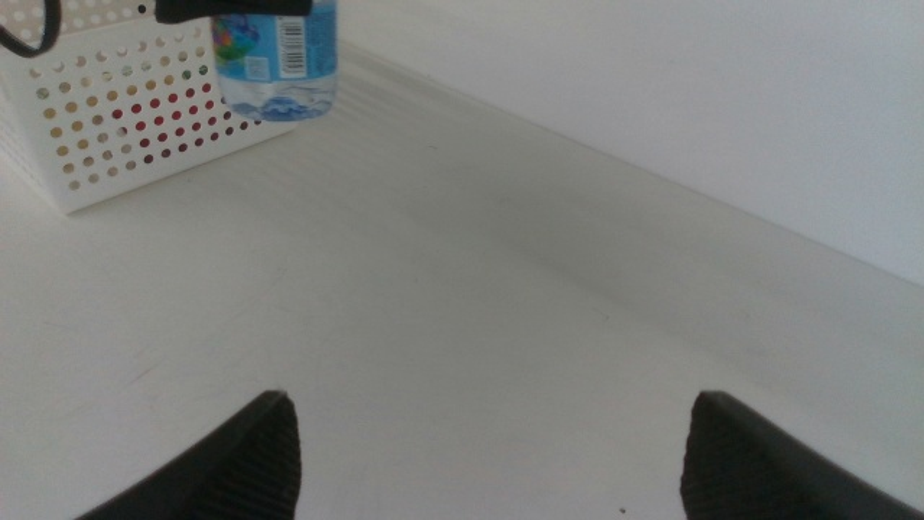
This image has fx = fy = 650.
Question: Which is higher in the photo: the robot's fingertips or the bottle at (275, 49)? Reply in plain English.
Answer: In the photo, the bottle at (275, 49) appears higher than the robot's fingertips.

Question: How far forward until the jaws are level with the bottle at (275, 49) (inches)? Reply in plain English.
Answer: In the gripper's forward direction, the gap from the tips to the bottle at (275, 49) measures 10 in.

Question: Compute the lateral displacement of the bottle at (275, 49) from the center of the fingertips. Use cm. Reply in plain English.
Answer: Seen from the wrist camera, the bottle at (275, 49) is offset from the fingertips by 10 cm to the left.

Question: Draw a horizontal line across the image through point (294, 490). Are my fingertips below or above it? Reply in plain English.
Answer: The fingertips appear above point (294, 490) in the image.

